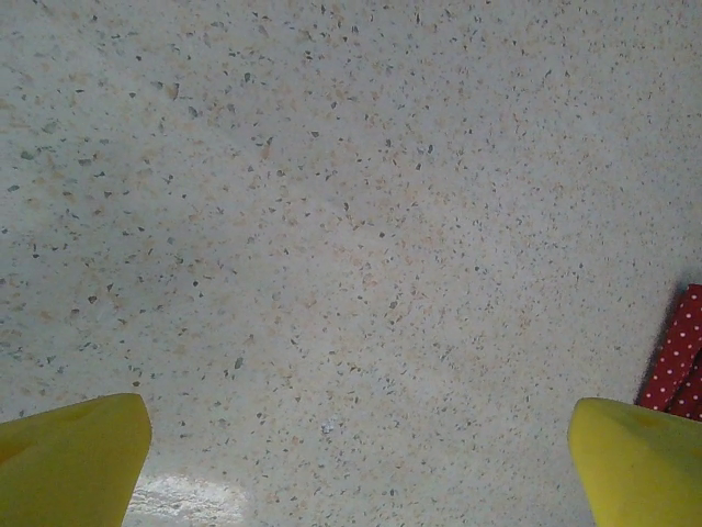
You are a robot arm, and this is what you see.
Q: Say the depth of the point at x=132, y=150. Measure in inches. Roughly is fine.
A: About 6 in.
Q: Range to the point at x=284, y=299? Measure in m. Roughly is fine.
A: About 0.19 m.
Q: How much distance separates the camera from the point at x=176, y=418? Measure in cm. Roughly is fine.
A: About 18 cm.
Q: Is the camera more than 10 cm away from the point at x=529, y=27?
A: Yes.
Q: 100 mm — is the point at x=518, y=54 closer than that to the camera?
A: No.
